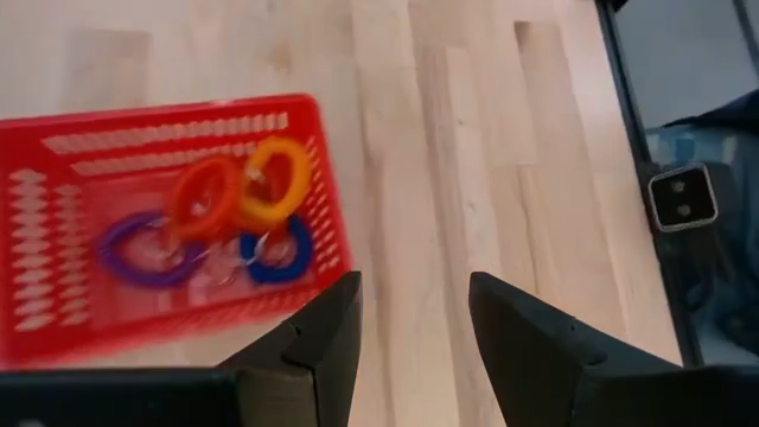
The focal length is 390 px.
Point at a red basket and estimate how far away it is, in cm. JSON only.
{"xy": [90, 165], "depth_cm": 21.1}
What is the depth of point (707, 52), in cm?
155.8
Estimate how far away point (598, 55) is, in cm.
34.4
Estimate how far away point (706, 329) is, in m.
0.300
